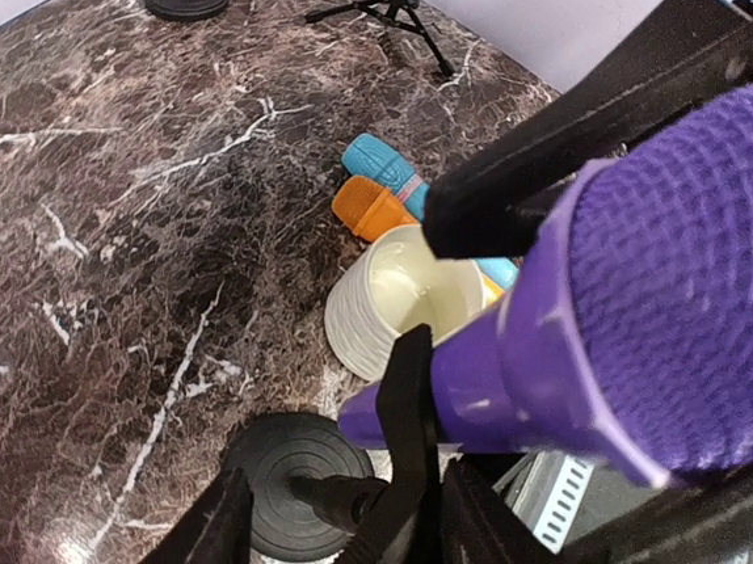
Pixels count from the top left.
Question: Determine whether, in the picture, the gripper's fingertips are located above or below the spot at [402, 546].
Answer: The gripper's fingertips appear above the spot at [402, 546] in the picture.

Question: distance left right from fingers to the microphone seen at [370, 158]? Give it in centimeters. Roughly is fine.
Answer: I'd say 3 cm to the right.

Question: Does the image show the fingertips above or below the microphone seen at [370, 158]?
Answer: The fingertips appear below the microphone seen at [370, 158] in the image.

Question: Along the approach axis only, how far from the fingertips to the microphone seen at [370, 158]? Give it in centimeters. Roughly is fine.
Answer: I'd say 33 cm.

